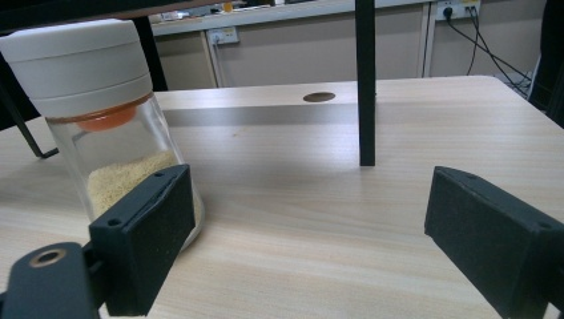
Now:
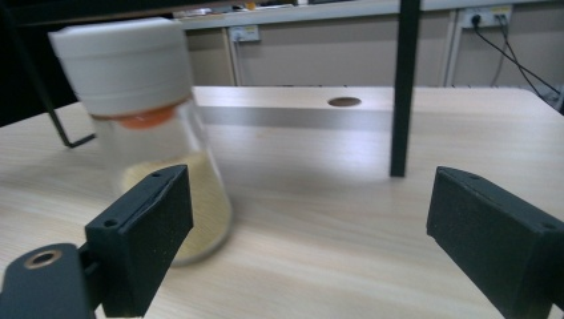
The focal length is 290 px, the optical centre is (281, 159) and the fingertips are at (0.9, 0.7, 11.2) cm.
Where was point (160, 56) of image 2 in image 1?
[114, 55]
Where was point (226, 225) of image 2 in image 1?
[199, 222]
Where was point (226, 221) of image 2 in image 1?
[199, 218]
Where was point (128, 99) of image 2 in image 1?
[84, 100]
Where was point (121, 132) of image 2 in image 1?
[81, 134]
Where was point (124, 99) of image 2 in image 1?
[80, 100]
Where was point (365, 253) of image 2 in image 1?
[335, 240]
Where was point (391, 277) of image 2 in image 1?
[360, 261]
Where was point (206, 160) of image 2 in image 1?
[173, 158]
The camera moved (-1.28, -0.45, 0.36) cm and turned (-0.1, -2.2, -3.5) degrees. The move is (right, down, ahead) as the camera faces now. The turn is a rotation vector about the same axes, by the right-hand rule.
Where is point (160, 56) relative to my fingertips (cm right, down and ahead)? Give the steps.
Match in image 1: (114, 55)
Lens distortion: small
Without the rotation = (114, 55) rotated by (0.1, 2.2, 3.5) degrees = (135, 47)
Parallax in x = 135 - 160 = -25 px
Pixels from centre = 135 - 281 = -146 px
Depth = (focal length * move right - pixels from centre * move ahead) / parallax = (290 * (-1.28) - (-146) * 0.36) / (-25) = (-371.2 - (-52.56)) / (-25) = -318.64 / (-25) = 12.7 cm
Right of the camera = (x - centre x) * depth / focal length = (160 - 281) * 12.7 / 290 = -5.3 cm
Down from the camera = (y - centre y) * depth / focal length = (56 - 159) * 12.7 / 290 = -4.5 cm
From the fingertips = (right, down, depth) - fingertips = (-5.3, -4.5, 12.7) - (0.9, 0.7, 11.2) = (-6.2, -5.2, 1.5) cm
Between the fingers? no
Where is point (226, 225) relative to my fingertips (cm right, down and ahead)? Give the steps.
Match in image 1: (199, 222)
Lens distortion: small
Without the rotation = (199, 222) rotated by (0.1, 2.2, 3.5) degrees = (207, 216)
Parallax in x = 207 - 226 = -19 px
Pixels from centre = 207 - 281 = -74 px
Depth = (focal length * move right - pixels from centre * move ahead) / parallax = (290 * (-1.28) - (-74) * 0.36) / (-19) = (-371.2 - (-26.64)) / (-19) = -344.56 / (-19) = 18.1 cm
Right of the camera = (x - centre x) * depth / focal length = (226 - 281) * 18.1 / 290 = -3.4 cm
Down from the camera = (y - centre y) * depth / focal length = (225 - 159) * 18.1 / 290 = 4.1 cm
From the fingertips = (right, down, depth) - fingertips = (-3.4, 4.1, 18.1) - (0.9, 0.7, 11.2) = (-4.3, 3.4, 6.9) cm
Between the fingers? no
